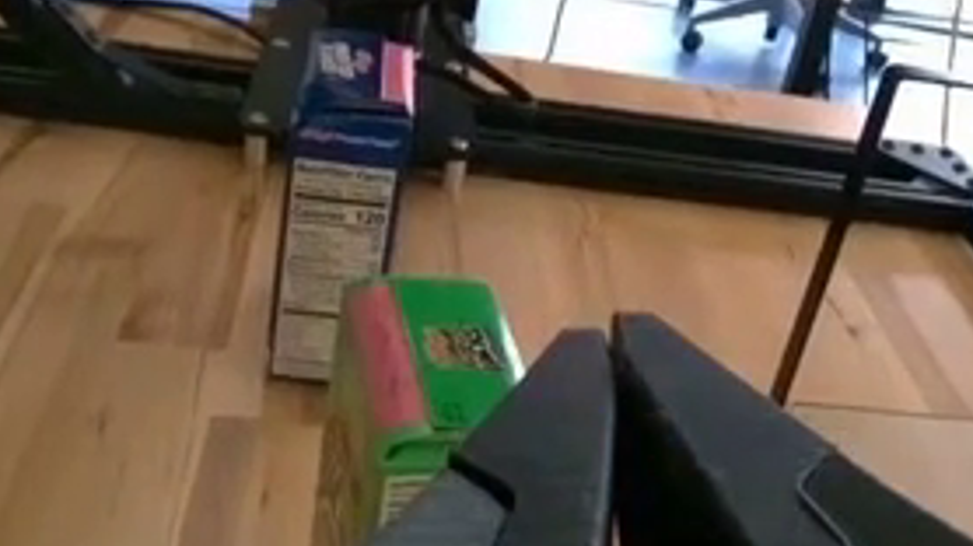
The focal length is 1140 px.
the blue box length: 136mm
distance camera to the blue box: 401mm
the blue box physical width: 40mm
